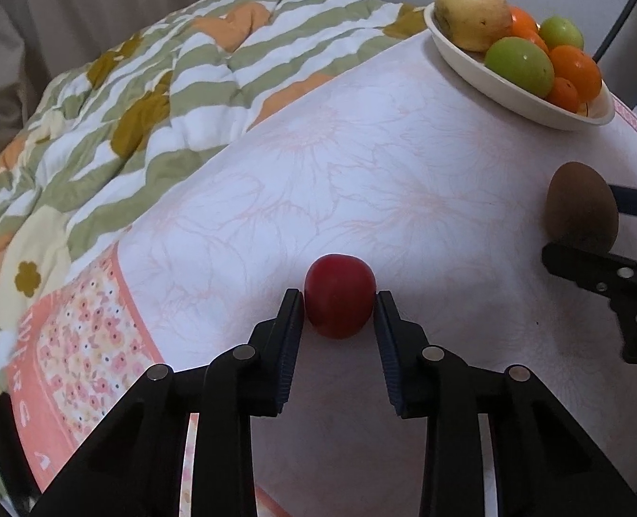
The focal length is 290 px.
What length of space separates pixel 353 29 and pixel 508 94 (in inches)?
19.94

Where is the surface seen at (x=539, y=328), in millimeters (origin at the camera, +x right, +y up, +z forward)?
(113, -41, 117)

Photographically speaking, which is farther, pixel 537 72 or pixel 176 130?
pixel 176 130

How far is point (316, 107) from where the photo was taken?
18.0 centimetres

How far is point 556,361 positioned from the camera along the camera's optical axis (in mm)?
109

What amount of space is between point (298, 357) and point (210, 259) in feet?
0.217

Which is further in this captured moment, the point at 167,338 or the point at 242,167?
the point at 242,167

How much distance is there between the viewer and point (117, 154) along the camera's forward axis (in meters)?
0.410

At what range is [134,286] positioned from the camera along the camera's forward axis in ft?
0.464

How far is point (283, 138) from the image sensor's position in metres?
0.169

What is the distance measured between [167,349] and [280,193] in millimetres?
103

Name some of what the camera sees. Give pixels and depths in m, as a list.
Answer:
- kiwi (581, 208): 0.100 m
- striped floral quilt (151, 92): 0.465 m
- small red fruit (340, 295): 0.108 m

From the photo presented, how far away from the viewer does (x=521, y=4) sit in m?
0.377

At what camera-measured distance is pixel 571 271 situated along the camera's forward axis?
97mm

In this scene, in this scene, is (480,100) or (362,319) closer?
(362,319)

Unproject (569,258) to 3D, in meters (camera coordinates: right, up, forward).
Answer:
(0.113, -0.004, 0.097)

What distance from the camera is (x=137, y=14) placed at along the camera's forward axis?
643 millimetres

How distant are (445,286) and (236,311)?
0.100 metres
